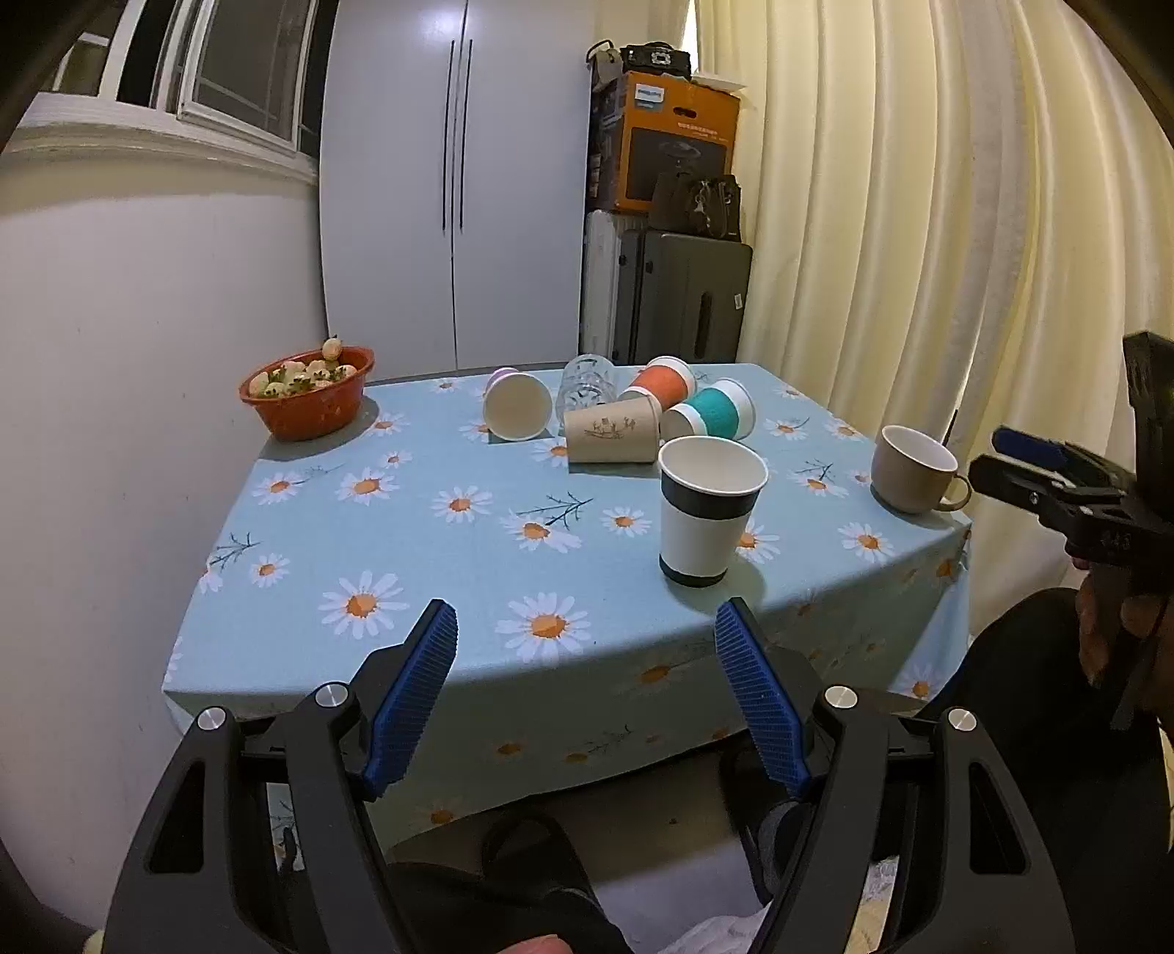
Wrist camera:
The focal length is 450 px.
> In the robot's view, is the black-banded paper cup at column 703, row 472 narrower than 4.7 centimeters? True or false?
false
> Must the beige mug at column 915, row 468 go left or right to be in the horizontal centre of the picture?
left
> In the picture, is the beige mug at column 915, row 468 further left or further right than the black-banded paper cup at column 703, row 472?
right
